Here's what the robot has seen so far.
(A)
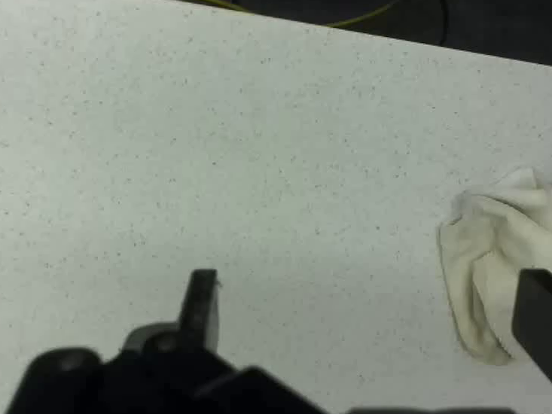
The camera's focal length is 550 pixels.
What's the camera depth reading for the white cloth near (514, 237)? about 45 cm
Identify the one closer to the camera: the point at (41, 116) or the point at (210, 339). the point at (210, 339)
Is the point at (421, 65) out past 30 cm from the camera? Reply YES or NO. YES
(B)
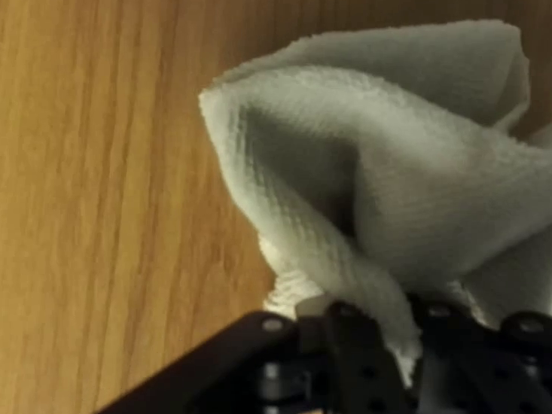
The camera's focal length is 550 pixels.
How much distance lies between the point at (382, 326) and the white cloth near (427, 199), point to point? about 3 cm
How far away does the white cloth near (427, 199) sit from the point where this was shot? about 13 cm
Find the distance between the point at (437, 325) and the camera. about 12 cm
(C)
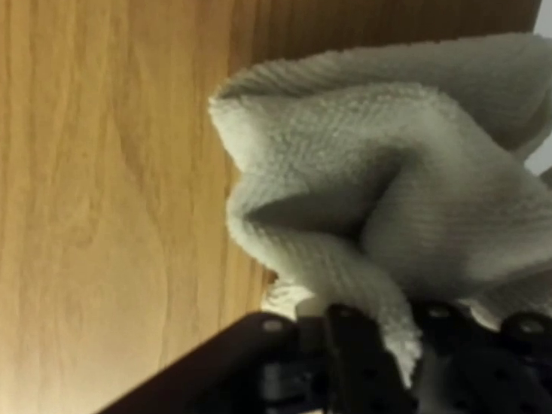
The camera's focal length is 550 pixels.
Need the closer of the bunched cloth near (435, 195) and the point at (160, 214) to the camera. the bunched cloth near (435, 195)
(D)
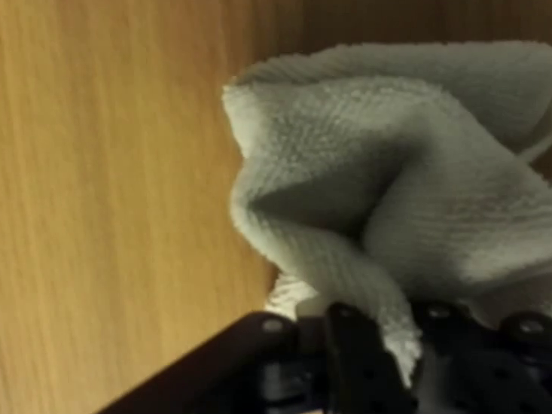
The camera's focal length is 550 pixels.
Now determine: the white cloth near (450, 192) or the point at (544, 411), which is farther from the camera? the white cloth near (450, 192)
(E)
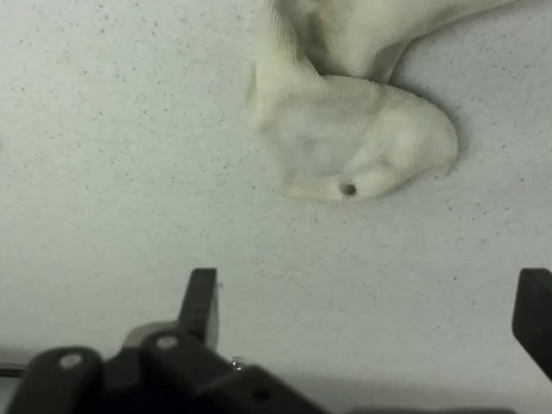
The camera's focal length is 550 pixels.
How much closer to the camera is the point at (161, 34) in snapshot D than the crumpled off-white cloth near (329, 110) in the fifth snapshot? 21 cm
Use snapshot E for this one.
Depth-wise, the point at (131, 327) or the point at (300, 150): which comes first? the point at (300, 150)
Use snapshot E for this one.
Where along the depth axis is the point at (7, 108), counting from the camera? about 43 cm
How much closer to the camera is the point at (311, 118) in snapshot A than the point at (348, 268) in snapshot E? 8 cm
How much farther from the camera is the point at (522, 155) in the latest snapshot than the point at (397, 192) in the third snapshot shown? 28 cm
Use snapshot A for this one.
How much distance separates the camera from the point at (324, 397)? about 49 cm
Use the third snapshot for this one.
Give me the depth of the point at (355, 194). about 14 cm
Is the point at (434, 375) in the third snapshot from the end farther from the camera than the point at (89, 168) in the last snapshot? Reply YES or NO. NO
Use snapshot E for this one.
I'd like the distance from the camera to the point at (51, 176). about 47 cm
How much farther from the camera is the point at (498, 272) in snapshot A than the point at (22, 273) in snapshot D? 30 cm
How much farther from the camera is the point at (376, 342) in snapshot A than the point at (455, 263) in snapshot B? 34 cm
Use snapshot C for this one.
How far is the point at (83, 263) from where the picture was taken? about 18 cm
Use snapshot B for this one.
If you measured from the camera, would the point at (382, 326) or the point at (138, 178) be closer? the point at (382, 326)
